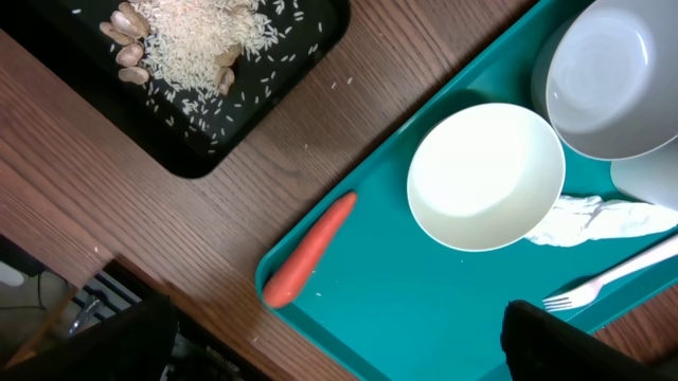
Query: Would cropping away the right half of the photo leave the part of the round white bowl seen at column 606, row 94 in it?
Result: no
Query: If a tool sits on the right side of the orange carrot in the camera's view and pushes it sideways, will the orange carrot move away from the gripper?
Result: yes
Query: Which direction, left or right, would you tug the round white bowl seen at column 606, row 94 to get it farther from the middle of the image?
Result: right
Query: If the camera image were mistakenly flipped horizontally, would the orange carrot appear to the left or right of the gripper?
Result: right
